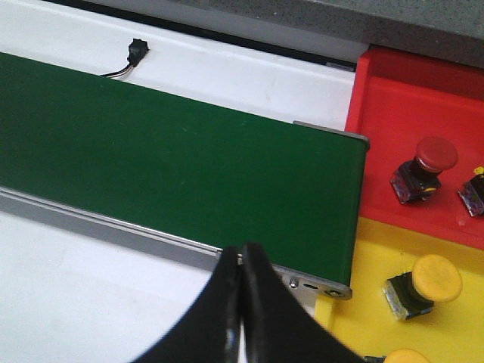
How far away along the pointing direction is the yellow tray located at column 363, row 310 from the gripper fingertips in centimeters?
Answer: About 18.5 centimetres.
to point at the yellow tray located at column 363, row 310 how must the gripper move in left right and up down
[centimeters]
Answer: 11.1 centimetres to the right; 17.1 centimetres down.
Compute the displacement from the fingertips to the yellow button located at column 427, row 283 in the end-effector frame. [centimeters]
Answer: 14.0 centimetres to the right; 11.0 centimetres down; 14.3 centimetres forward.
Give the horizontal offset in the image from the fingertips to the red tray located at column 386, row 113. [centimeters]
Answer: 18.0 centimetres to the right.
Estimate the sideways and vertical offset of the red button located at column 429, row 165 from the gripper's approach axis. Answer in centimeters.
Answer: 17.2 centimetres to the right; 4.5 centimetres down.
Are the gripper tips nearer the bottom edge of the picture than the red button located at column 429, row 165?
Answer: Yes.
